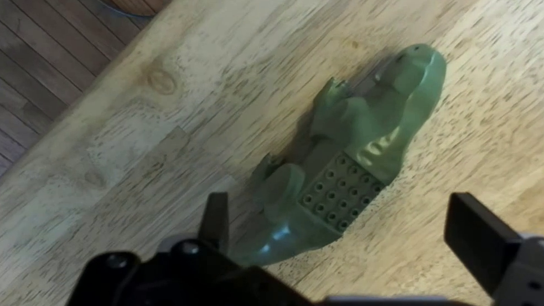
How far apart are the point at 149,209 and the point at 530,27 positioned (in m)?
0.240

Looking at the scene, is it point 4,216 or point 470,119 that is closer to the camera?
point 4,216

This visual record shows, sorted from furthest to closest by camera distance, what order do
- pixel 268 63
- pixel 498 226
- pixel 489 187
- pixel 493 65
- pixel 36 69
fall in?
pixel 36 69 > pixel 489 187 > pixel 493 65 > pixel 268 63 > pixel 498 226

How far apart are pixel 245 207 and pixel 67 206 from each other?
10.1 centimetres

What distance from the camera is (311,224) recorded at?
0.193 meters

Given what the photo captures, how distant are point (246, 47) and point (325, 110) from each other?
2.08 inches

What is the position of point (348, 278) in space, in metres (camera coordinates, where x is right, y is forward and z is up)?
(0.051, 0.275, -0.085)

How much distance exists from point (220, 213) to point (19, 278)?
0.177m

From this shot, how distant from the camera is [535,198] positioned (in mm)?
277

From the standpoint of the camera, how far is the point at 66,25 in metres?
1.004

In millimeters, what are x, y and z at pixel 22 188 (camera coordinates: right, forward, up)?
(-138, 222, -20)

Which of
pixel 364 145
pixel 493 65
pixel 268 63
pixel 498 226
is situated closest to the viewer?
pixel 498 226

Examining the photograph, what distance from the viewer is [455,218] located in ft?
0.503

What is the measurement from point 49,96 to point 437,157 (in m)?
1.075

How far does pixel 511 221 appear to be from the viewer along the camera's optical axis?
28.1 centimetres

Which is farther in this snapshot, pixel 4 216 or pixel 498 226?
pixel 4 216

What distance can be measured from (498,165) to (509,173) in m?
0.011

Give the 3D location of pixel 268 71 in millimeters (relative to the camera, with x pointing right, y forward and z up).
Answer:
(-2, 218, 44)

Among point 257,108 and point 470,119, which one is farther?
point 470,119

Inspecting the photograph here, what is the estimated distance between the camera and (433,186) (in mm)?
260

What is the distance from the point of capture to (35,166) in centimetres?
21.9

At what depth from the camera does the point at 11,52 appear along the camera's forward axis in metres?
1.010

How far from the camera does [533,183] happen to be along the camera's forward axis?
0.892ft
